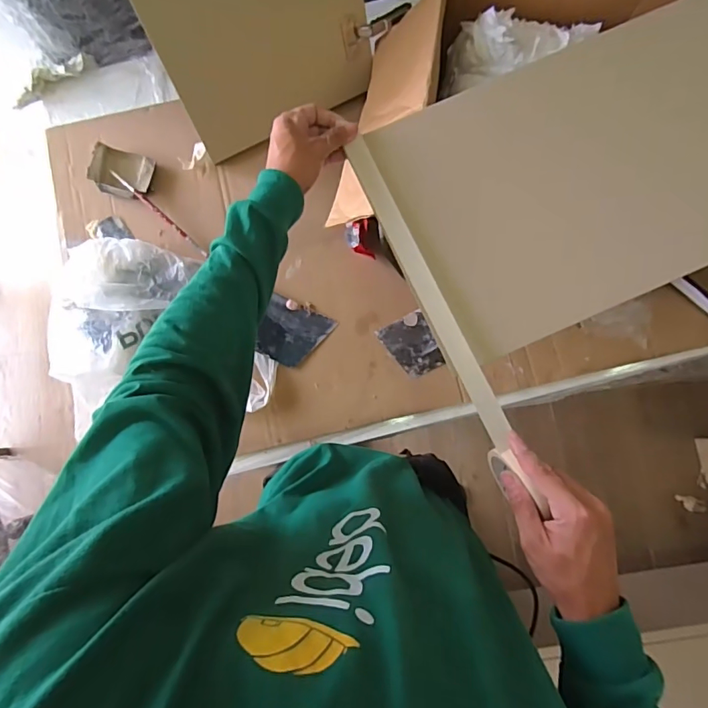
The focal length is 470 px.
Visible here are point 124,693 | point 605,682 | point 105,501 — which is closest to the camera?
point 124,693

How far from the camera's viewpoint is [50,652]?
7.21 inches

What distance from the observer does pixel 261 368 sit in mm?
725

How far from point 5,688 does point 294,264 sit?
658mm

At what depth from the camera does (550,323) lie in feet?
1.84

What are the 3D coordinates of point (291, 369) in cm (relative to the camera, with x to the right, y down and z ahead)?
(-10.0, 2.4, 73.9)

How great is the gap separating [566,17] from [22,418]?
171.9 centimetres

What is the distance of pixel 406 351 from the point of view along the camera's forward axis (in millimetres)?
748

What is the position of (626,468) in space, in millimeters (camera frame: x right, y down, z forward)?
(865, 364, 1554)

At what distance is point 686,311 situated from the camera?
762mm

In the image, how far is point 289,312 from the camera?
74.6 centimetres

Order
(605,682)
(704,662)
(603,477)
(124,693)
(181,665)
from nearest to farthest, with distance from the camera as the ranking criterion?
(124,693) < (181,665) < (605,682) < (704,662) < (603,477)

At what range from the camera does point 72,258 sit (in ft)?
2.21

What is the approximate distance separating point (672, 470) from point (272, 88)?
61.37 inches

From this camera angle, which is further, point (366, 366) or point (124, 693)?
point (366, 366)

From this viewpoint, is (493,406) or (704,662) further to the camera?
(704,662)

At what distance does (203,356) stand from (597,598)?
403mm

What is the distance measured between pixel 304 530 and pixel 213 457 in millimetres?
120

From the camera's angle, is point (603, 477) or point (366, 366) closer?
point (366, 366)

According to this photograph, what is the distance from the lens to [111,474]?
299 mm

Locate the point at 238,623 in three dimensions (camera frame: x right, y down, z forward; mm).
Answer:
(-63, 145, 253)

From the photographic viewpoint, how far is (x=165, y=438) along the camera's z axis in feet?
1.11

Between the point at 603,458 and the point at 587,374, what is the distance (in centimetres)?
99.2
